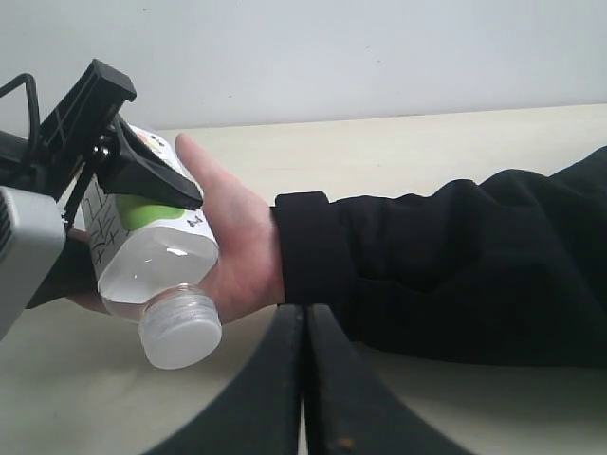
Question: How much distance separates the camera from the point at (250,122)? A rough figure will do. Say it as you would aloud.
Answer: sixty-nine centimetres

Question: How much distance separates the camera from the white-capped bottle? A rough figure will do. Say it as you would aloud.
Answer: twenty-four centimetres

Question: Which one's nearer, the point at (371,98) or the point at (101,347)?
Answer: the point at (101,347)

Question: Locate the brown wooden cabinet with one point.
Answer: no brown wooden cabinet in view

